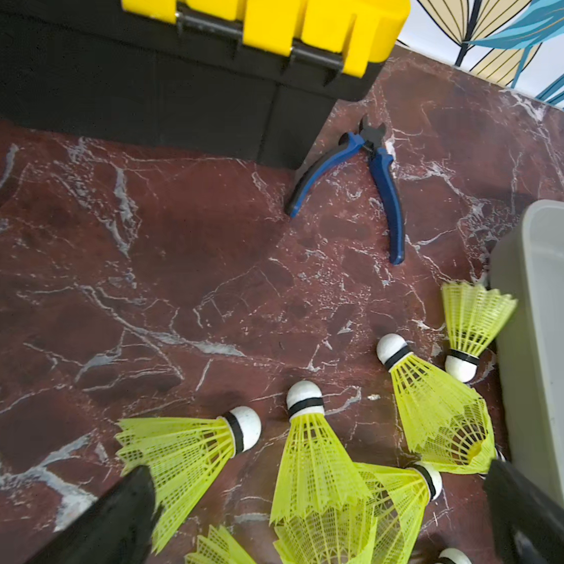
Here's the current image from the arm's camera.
Question: Is the small neon yellow-green plastic shuttlecock at (404, 489) at a distance of less than 3 inches from the tips of the gripper fingers?
Answer: No

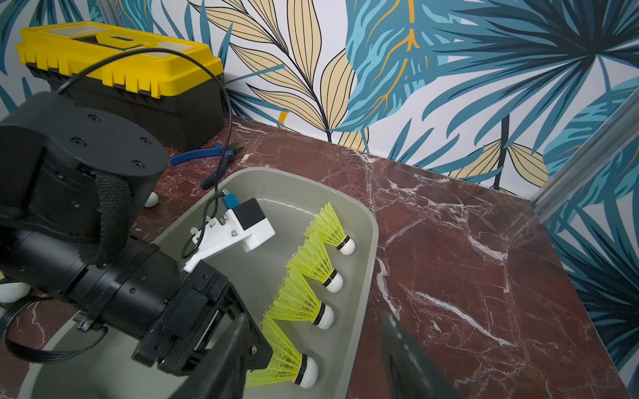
Question: Is the small neon yellow-green plastic shuttlecock at (296, 305) at a distance of less than 5 inches from the tips of the gripper fingers?
Answer: No

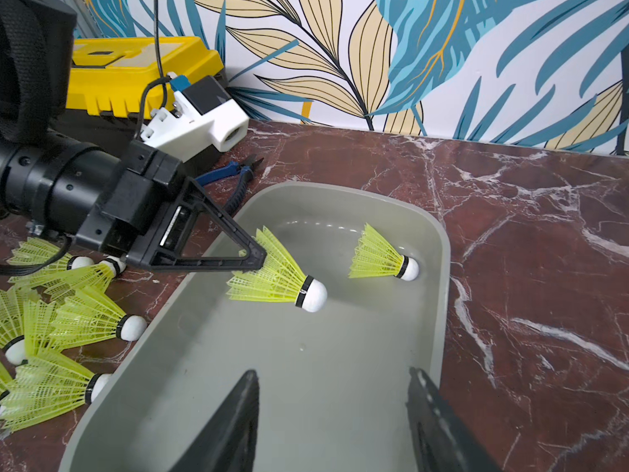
Question: Is the small neon yellow-green plastic shuttlecock at (55, 385) at a distance of less than 30 inches from the tips of the gripper fingers?
Answer: Yes

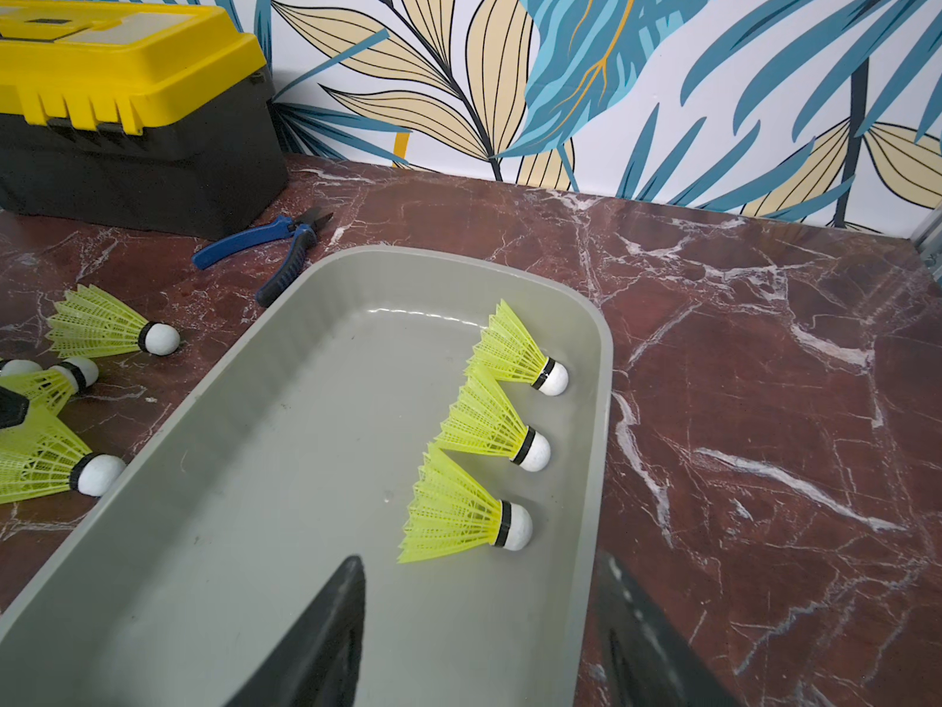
Question: Is the small neon yellow-green plastic shuttlecock at (505, 352) at a distance of less than 20 inches from the tips of the gripper fingers?
Answer: Yes

